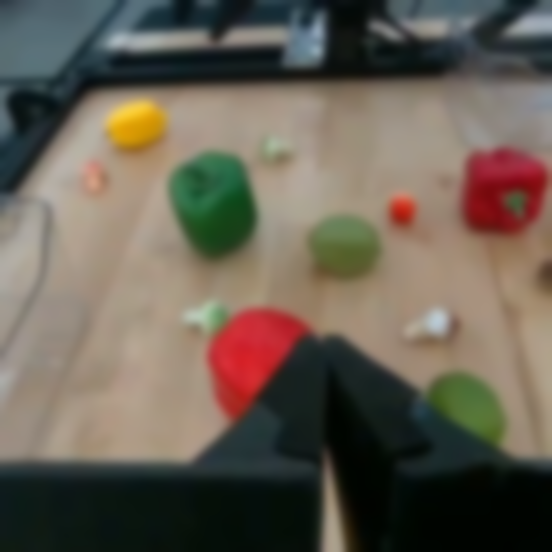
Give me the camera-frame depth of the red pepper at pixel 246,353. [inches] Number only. 12.0
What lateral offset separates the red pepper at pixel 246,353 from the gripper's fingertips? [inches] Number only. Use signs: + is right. -1.1
